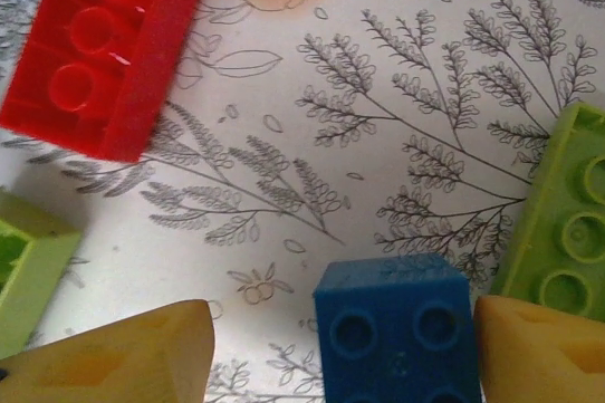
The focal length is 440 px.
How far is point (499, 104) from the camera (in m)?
0.128
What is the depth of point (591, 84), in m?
0.126
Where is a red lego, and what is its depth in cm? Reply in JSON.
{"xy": [97, 63], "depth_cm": 11.6}
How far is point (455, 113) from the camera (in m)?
0.128
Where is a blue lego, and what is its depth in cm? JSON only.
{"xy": [395, 325], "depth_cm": 8.5}
